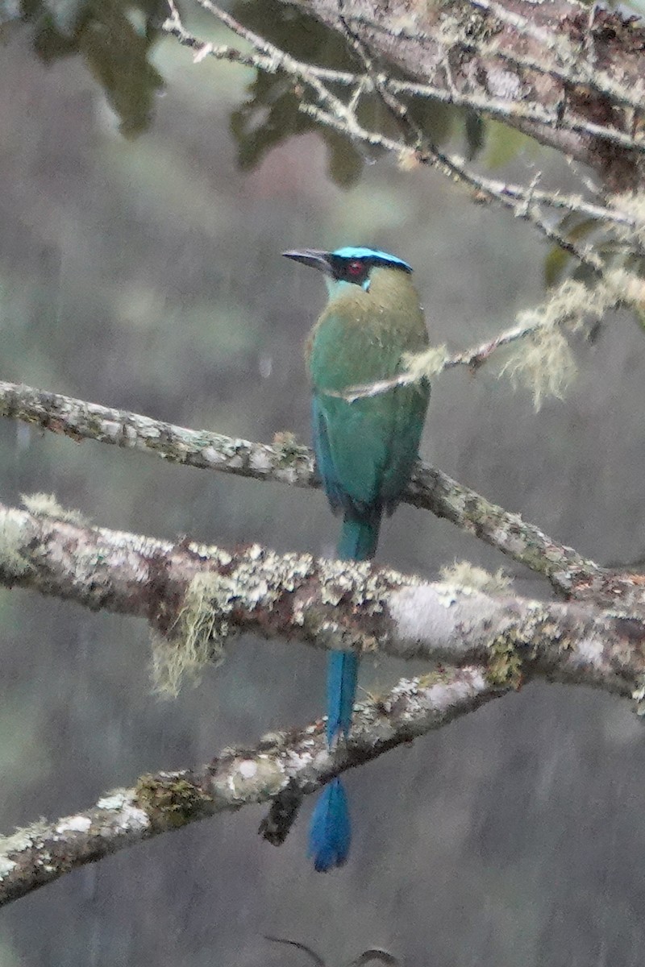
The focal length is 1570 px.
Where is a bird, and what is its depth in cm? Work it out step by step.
Pixel: (359, 454)
Endpoints: (335, 865), (374, 251)
Apparent size = √((374 - 335)² + (865 - 251)²) = 615 px
True size ≈ 42.0 cm
Distance from the camera = focal length × true size / apparent size = 1570 × 42.0 / 615 = 107.2 cm
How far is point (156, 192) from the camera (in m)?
1.313
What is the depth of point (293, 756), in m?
0.921
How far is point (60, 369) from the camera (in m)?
1.271
